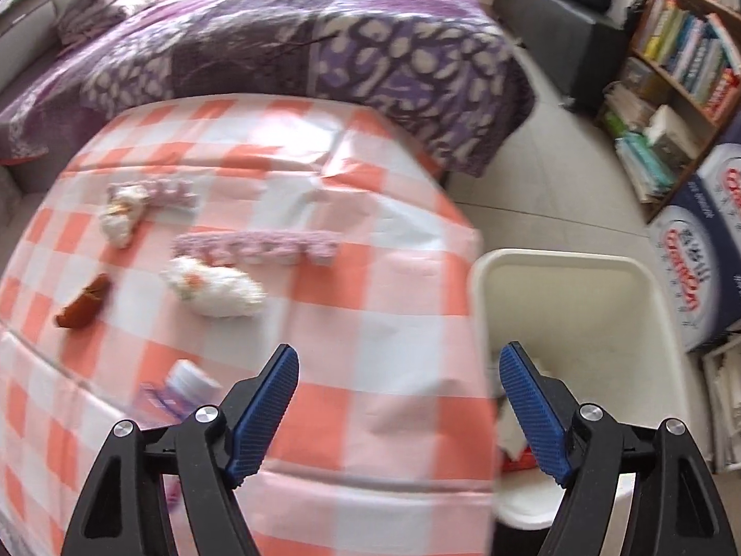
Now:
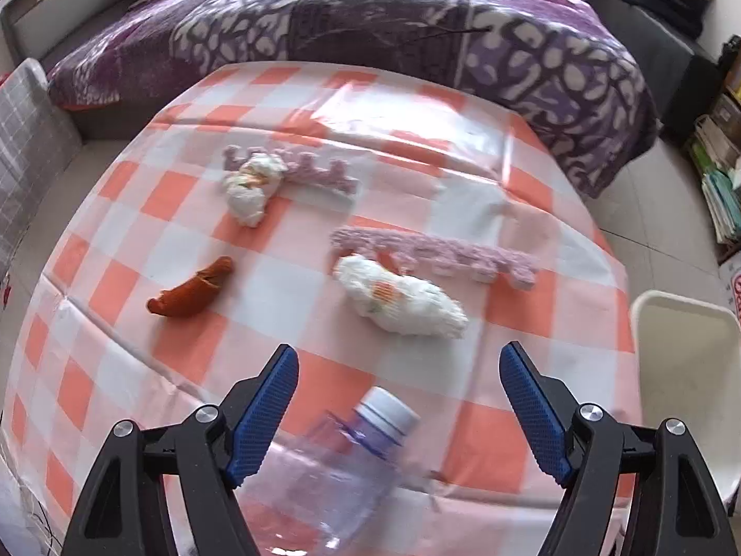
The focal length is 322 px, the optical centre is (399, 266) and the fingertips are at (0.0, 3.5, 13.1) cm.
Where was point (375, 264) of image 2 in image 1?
[193, 261]
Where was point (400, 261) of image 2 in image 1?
[217, 256]
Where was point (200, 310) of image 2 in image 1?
[90, 320]
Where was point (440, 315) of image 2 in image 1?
[232, 295]
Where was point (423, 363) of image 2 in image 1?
[235, 341]
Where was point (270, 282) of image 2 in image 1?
[133, 289]
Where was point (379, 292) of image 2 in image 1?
[191, 282]
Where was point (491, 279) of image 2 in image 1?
[293, 260]
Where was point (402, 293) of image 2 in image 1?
[204, 280]
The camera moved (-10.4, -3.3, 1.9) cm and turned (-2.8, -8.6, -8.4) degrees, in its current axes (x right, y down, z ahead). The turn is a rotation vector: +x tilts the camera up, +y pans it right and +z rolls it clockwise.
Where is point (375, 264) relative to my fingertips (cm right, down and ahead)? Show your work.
Match in image 1: (193, 261)
Lens distortion: too large to triangulate
Depth by eye ≈ 20.6 cm
Right of the camera = (x − centre x) × depth ÷ focal length = (375 − 399) × 20.6 ÷ 322 = -1.5 cm
Down from the camera = (y − centre y) × depth ÷ focal length = (264 − 266) × 20.6 ÷ 322 = -0.1 cm
From the fingertips = (right, down, depth) − fingertips = (-1.5, -0.1, 20.6) − (0.0, 3.5, 13.1) = (-1.5, -3.6, 7.5) cm
If I closed now, would that point be between the fingertips? no
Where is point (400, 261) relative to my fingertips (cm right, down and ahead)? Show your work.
Match in image 1: (217, 256)
Lens distortion: too large to triangulate
Depth by eye ≈ 21.9 cm
Right of the camera = (x − centre x) × depth ÷ focal length = (400 − 399) × 21.9 ÷ 322 = 0.1 cm
Down from the camera = (y − centre y) × depth ÷ focal length = (261 − 266) × 21.9 ÷ 322 = -0.3 cm
From the fingertips = (right, down, depth) − fingertips = (0.1, -0.3, 21.9) − (0.0, 3.5, 13.1) = (0.1, -3.8, 8.8) cm
If I closed now, would that point be between the fingertips? no
